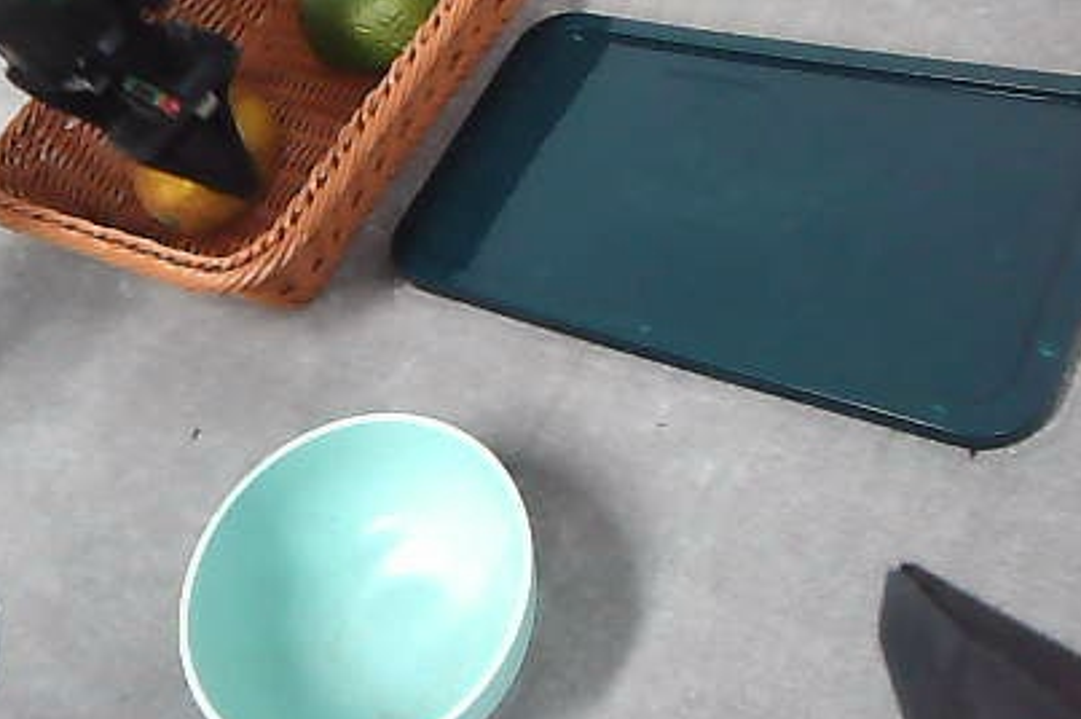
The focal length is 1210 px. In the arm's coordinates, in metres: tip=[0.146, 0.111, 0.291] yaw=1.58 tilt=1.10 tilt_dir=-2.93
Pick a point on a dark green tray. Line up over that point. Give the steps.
Dark green tray: at (779, 221)
Where the gripper would land: below the picture
Offset right in the picture ~ 0.043 m
Offset up in the picture ~ 0.275 m
Picture right, in the arm's axes = (cos(yaw), sin(yaw)) = (cos(1.58), sin(1.58)) = (-0.009, 1.000)
Picture up, in the arm's axes = (-sin(yaw), cos(yaw)) = (-1.000, -0.009)
Move = offset right * picture right + offset up * picture up = 0.043 * (-0.009, 1.000) + 0.275 * (-1.000, -0.009) = (-0.275, 0.041) m
Goal = tip + move = (0.146, 0.111) + (-0.275, 0.041) = (-0.129, 0.152) m
Length of the move = sqrt((-0.275)**2 + 0.041**2) = 0.278 m
Lined up before the move (within 0.02 m)? 0.278 >= 0.02, so no
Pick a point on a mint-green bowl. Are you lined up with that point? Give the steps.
Mint-green bowl: at (358, 596)
Where the gripper would land: below the picture
Offset right in the picture ~ -0.128 m
Offset up in the picture ~ 0.143 m
Picture right, in the arm's axes = (cos(yaw), sin(yaw)) = (cos(1.58), sin(1.58)) = (-0.009, 1.000)
Picture up, in the arm's axes = (-sin(yaw), cos(yaw)) = (-1.000, -0.009)
Move = offset right * picture right + offset up * picture up = -0.128 * (-0.009, 1.000) + 0.143 * (-1.000, -0.009) = (-0.142, -0.129) m
Goal = tip + move = (0.146, 0.111) + (-0.142, -0.129) = (0.004, -0.018) m
Length of the move = sqrt((-0.142)**2 + (-0.129)**2) = 0.192 m
Lined up (within 0.02 m)? 0.192 >= 0.02, so no
